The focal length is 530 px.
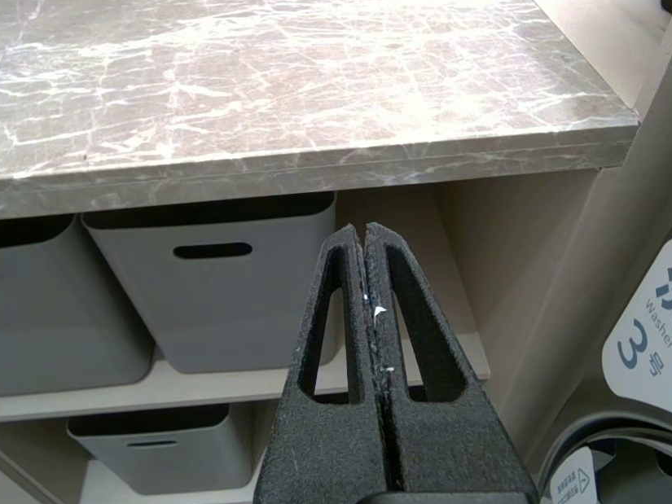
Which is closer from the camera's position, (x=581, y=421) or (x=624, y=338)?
(x=624, y=338)

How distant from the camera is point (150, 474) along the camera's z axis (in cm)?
90.5

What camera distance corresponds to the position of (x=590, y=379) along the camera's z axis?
0.451m

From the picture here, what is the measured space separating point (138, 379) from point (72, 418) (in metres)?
0.183

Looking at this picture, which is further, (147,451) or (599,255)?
(147,451)

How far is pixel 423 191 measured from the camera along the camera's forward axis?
3.192 feet

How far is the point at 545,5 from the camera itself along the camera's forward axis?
0.517 m

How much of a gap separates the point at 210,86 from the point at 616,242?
361 millimetres

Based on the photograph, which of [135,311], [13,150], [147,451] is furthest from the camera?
[147,451]

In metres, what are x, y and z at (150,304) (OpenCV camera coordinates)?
(-0.210, 0.059, 0.588)

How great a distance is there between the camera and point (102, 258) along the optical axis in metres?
0.561

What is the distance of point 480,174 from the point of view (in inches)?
15.46

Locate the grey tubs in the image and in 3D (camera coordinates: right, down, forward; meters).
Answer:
(211, 291), at (-0.137, 0.043, 0.573)

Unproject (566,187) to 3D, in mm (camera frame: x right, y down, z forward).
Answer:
(196, -55, 459)

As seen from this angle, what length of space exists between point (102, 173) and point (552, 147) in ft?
1.036

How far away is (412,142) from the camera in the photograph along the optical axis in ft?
1.201

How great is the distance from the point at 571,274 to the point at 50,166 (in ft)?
1.437

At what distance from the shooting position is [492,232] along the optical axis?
664 millimetres
